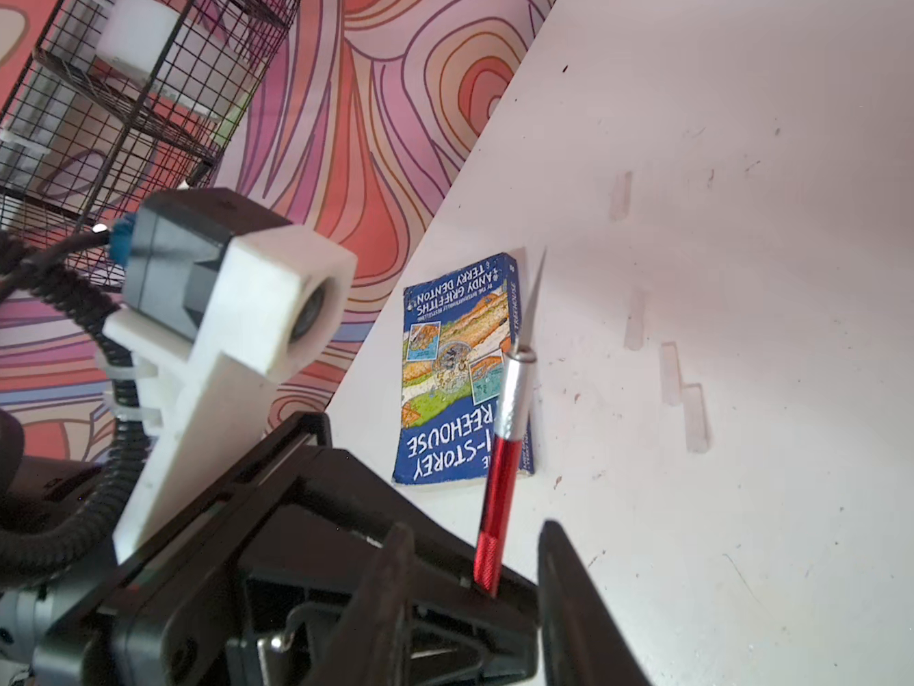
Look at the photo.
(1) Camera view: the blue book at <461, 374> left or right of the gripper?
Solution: left
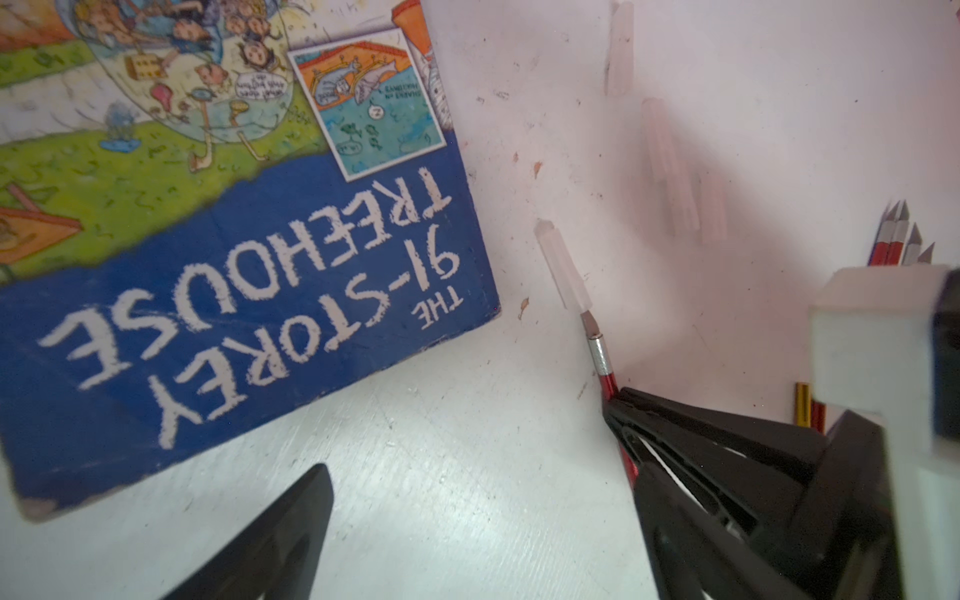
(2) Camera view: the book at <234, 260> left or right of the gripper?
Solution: left
